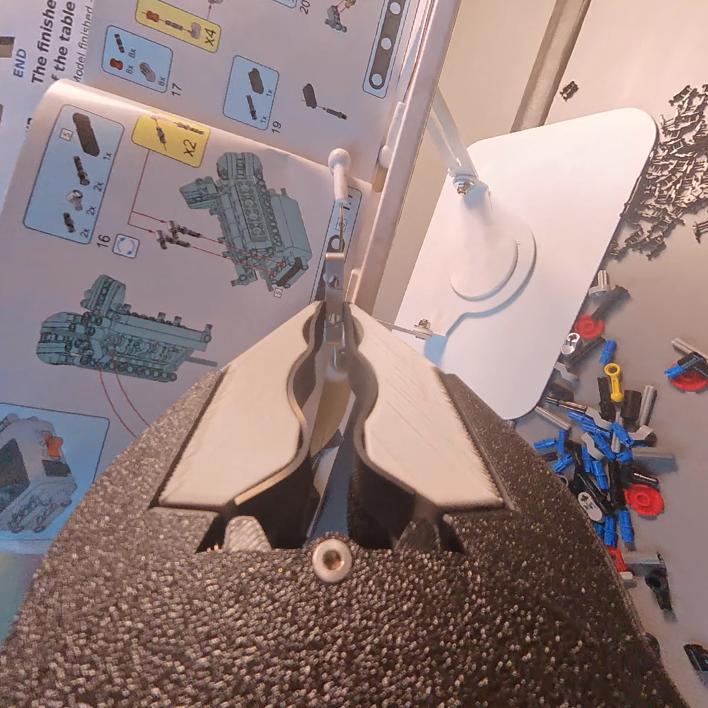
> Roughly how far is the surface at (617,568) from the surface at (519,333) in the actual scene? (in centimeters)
15.1 centimeters
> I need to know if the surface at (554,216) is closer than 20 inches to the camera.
Yes
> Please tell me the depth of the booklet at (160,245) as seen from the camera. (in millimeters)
127 millimeters
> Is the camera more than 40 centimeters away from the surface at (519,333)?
No
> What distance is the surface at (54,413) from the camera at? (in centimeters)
11.6 centimeters
